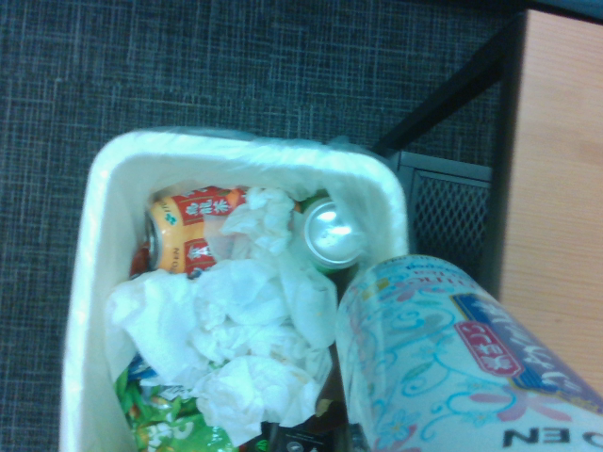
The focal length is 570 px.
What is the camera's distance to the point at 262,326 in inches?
19.33

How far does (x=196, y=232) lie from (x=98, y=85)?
1.052 feet

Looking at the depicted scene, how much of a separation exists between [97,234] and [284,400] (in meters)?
0.208

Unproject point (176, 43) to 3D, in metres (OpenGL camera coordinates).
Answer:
(-0.157, 0.219, -0.713)

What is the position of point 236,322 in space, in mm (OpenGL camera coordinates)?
(-57, -87, -485)

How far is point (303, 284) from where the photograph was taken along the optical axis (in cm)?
48.6

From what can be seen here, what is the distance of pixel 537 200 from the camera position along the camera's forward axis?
0.327m

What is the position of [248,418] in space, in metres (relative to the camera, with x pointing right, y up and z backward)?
(-0.044, -0.162, -0.467)

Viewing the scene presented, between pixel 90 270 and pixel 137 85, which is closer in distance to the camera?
pixel 90 270

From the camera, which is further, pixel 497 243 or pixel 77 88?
pixel 77 88

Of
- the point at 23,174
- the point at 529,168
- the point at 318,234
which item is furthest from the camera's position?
the point at 23,174

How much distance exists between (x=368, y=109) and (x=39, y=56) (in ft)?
1.342

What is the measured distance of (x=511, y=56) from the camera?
33.8cm

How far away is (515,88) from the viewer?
1.086 feet

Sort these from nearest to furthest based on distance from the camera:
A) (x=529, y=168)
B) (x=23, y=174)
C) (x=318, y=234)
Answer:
(x=529, y=168) < (x=318, y=234) < (x=23, y=174)

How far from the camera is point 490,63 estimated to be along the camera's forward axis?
1.247 feet

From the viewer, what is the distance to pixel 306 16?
730 mm

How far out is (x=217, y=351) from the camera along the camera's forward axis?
480 mm

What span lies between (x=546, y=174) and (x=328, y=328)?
0.225m

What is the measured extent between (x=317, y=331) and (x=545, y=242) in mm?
215

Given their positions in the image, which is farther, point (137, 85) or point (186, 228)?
point (137, 85)

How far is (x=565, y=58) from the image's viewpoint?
1.084 feet

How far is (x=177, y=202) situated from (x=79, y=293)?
0.129 m
